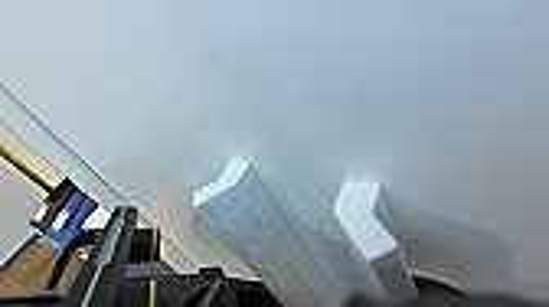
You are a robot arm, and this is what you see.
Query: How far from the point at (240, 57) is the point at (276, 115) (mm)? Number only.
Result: 25
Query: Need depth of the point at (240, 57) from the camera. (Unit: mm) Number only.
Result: 97
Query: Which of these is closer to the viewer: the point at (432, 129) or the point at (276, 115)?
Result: point at (432, 129)
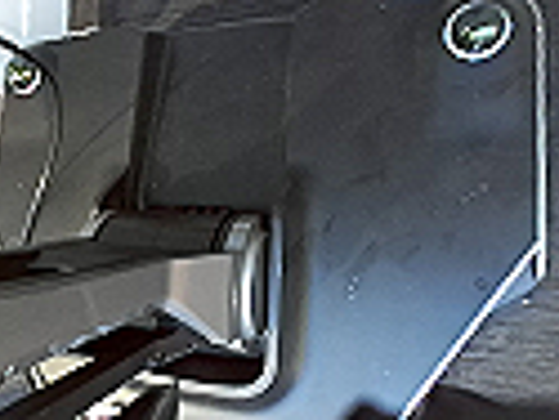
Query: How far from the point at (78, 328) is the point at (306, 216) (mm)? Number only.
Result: 262
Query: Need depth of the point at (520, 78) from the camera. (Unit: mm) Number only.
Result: 371
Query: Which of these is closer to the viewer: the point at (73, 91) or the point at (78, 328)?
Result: point at (78, 328)
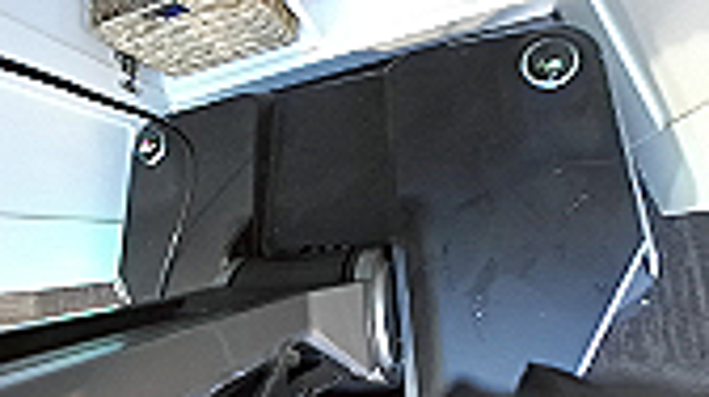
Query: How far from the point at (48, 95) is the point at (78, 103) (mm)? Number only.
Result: 44
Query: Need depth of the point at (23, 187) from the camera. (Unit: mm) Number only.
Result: 520
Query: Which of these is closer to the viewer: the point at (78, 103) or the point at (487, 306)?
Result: point at (487, 306)
